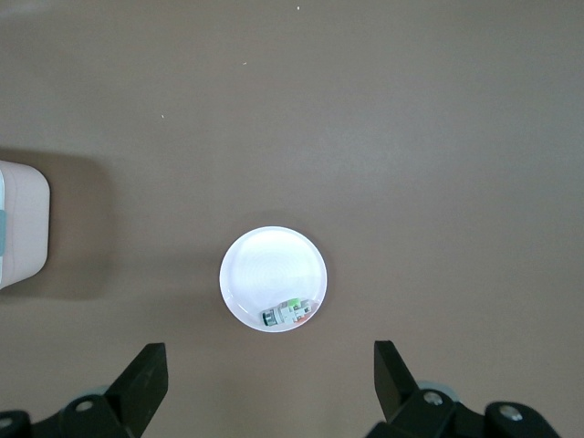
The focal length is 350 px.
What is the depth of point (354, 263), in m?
0.618
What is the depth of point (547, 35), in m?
0.586
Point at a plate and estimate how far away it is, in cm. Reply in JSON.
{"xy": [272, 266], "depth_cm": 61.7}
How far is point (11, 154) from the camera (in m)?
0.615
